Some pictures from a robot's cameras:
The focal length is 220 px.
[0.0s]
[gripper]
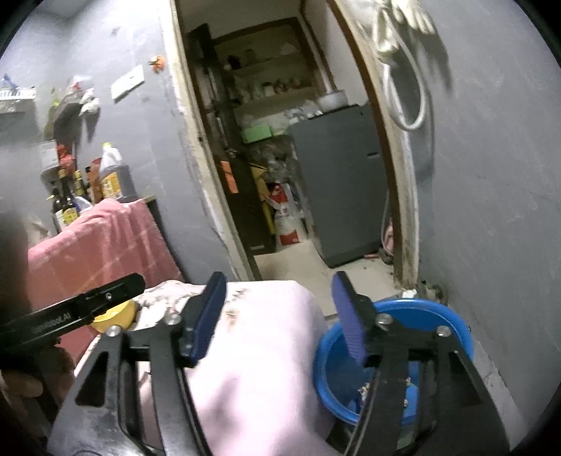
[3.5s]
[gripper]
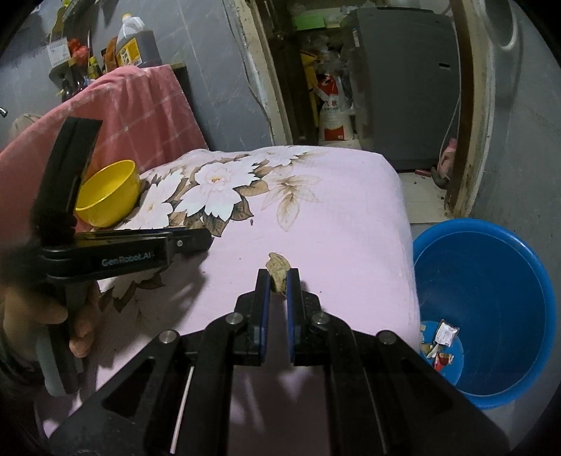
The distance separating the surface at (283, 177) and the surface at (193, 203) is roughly 10.8 centimetres.
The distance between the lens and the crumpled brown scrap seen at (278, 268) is 12.8 centimetres.
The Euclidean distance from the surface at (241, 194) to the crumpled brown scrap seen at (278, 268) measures 10.4 centimetres.
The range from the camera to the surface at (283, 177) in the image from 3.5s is 20.8 centimetres.
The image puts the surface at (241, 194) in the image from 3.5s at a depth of 20.8 centimetres.
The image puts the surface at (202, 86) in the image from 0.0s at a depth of 130.7 centimetres.
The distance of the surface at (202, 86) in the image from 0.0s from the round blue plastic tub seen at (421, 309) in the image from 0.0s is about 175.4 centimetres.
